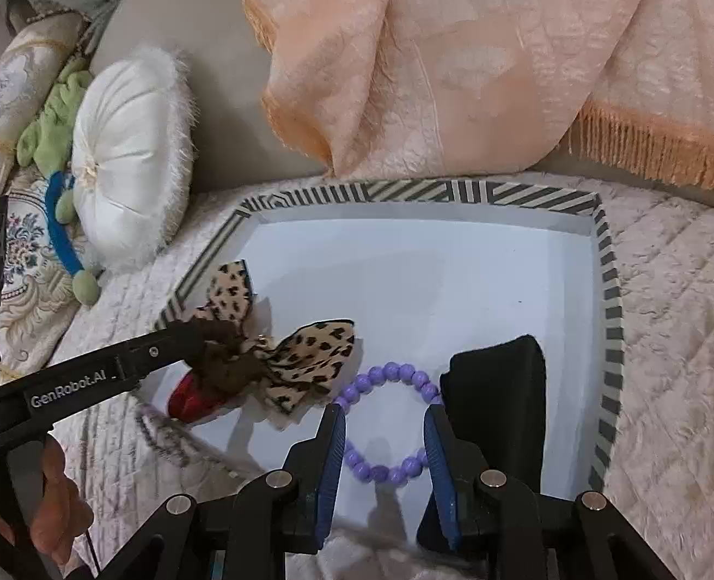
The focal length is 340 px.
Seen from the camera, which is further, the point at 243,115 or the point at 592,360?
the point at 243,115

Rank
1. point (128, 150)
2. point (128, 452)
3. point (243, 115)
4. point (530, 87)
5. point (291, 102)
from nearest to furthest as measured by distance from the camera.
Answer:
1. point (530, 87)
2. point (128, 452)
3. point (291, 102)
4. point (128, 150)
5. point (243, 115)

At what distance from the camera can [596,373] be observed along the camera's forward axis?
0.14 m

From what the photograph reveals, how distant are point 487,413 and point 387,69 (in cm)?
30.0

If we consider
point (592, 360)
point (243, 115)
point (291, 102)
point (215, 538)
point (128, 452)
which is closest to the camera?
point (215, 538)

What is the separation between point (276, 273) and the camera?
28.9cm

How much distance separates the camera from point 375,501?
144 mm

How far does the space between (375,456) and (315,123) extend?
33.1 centimetres

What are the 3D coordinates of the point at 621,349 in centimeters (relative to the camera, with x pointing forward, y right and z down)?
(11.4, 11.7, 2.3)

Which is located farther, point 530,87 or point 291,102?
point 291,102

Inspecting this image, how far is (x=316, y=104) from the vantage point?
0.31 meters

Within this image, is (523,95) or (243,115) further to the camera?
(243,115)

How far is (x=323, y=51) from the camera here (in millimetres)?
252

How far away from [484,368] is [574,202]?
141mm

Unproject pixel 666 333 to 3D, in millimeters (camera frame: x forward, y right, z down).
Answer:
(136, 184, 19)

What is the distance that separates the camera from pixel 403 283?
230mm

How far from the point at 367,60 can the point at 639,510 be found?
14.55 inches

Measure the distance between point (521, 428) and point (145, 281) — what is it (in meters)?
0.49

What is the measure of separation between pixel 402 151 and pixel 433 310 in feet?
0.59

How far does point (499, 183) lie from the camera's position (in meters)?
0.21

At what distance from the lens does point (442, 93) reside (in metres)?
0.25

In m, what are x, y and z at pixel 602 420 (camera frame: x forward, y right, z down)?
(0.109, 0.107, 0.054)

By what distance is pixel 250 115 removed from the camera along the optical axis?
0.42m
